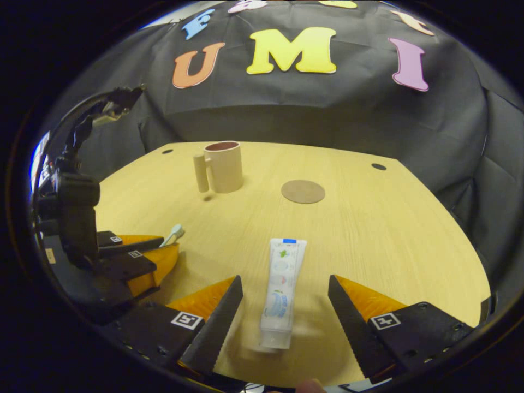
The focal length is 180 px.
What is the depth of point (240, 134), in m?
0.68
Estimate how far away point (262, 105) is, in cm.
57.5
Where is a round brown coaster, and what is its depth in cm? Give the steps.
Pixel: (303, 191)
Edges: (281, 191), (325, 191)
Size in pixels = 325 − 281 = 44 px
Real size ≈ 9.1 cm
Distance = focal length × real size / size in pixels = 180 × 9.1 / 44 = 37.2 cm
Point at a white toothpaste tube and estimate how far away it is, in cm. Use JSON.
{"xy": [283, 284], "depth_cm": 18.2}
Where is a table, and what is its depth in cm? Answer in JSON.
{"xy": [403, 234], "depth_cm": 25.9}
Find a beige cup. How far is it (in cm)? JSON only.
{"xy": [222, 166], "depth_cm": 32.2}
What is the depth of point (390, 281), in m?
0.19
